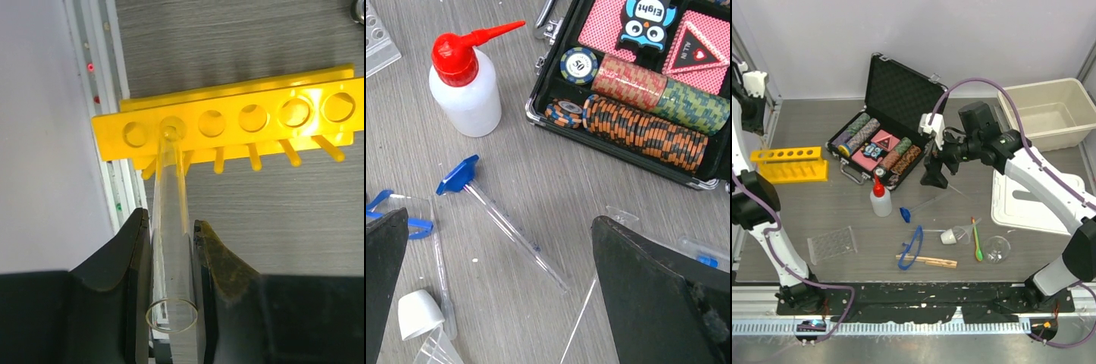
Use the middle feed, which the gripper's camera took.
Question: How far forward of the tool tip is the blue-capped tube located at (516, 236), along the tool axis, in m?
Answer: 0.101 meters

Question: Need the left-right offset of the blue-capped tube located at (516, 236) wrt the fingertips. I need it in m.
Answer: right 0.014 meters

